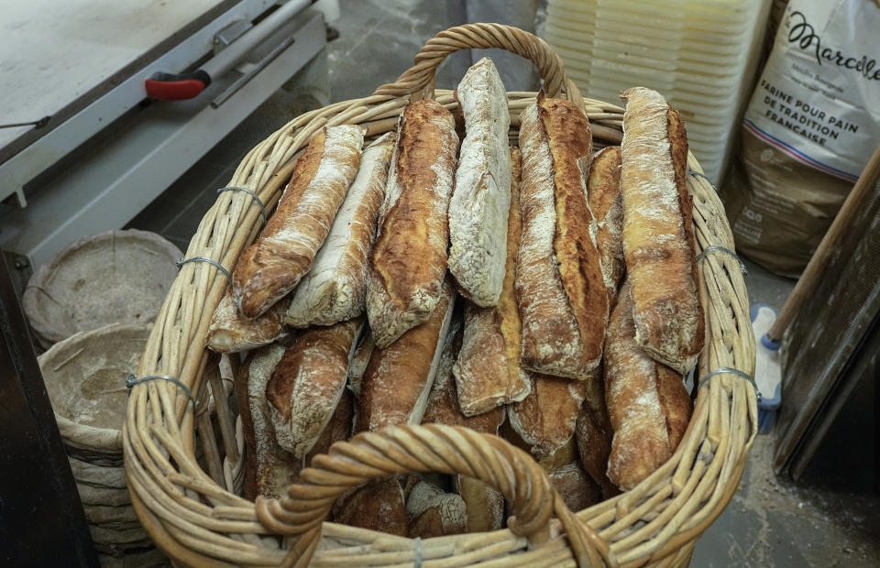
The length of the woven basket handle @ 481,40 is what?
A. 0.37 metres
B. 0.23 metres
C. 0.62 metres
B.

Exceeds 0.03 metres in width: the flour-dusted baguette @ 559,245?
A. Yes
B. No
A.

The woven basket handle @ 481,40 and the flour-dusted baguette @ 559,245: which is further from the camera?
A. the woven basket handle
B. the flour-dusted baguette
A.

